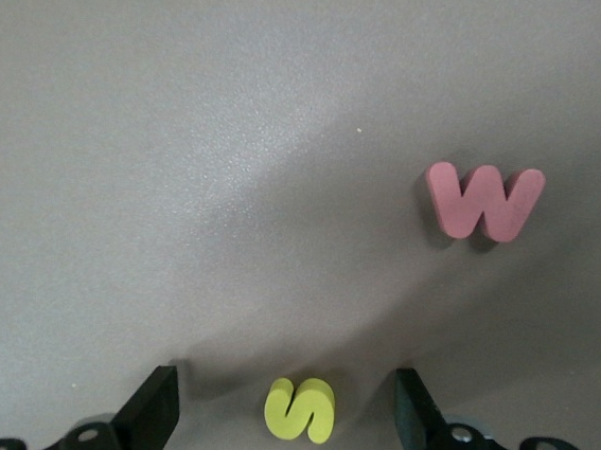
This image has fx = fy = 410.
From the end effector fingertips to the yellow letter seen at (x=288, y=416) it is 2.1 centimetres.
